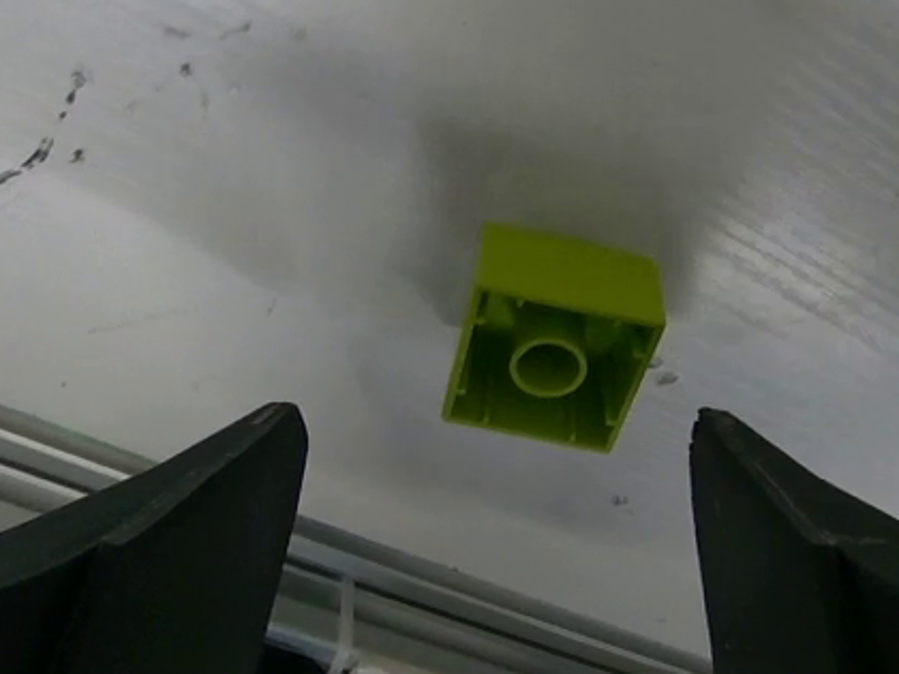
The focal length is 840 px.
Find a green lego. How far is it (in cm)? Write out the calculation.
Location: (566, 313)
Edge pixels: (538, 438), (582, 239)
Span in pixels = sqrt((582 - 538)**2 + (438 - 239)**2) = 204 px
Real span ~ 3.8 cm
Distance from the camera = focal length * real span / span in pixels = 840 * 3.8 / 204 = 15.6 cm
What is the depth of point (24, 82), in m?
0.140
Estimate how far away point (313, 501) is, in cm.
20.3
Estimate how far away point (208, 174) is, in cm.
14.9
